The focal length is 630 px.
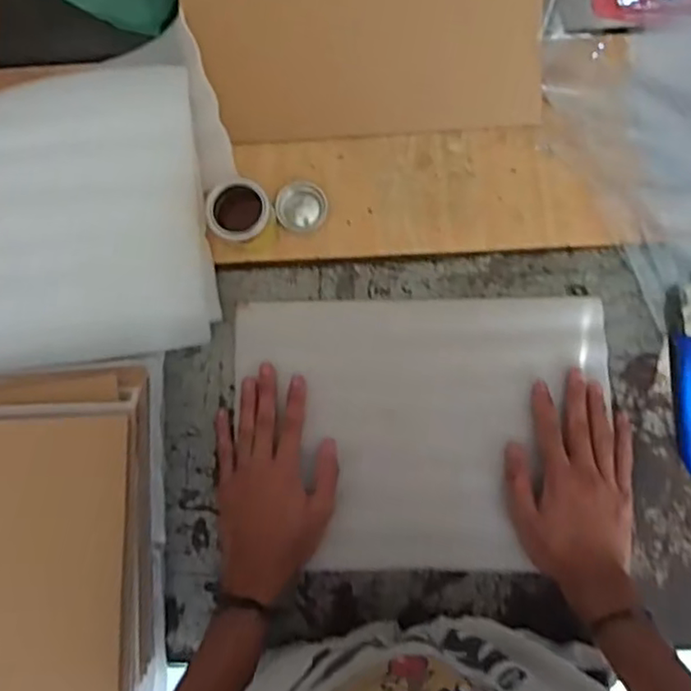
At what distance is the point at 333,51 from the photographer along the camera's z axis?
0.566 meters

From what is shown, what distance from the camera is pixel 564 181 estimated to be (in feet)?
1.936

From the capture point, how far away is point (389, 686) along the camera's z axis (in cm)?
35.6

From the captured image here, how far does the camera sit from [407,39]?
1.840 ft

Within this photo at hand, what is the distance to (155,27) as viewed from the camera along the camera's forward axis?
581 mm

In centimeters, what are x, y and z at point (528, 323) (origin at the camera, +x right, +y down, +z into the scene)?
(16.9, -2.9, 59.3)

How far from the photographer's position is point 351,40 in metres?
0.562

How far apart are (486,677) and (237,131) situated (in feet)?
1.553

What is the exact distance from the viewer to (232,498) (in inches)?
22.71

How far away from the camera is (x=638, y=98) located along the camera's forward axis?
1.904 feet

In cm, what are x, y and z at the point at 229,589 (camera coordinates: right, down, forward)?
(-9.4, 18.6, 55.7)

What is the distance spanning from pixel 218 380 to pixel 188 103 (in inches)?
10.30

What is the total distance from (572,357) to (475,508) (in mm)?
159

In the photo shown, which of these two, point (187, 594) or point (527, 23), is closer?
point (527, 23)

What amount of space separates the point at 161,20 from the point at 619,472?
1.954 feet

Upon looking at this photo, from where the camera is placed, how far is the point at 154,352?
0.582m

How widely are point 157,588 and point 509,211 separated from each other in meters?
0.454

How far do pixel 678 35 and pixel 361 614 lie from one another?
617mm

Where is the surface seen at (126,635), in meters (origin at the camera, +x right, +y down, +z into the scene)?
(-0.167, 0.209, 0.530)
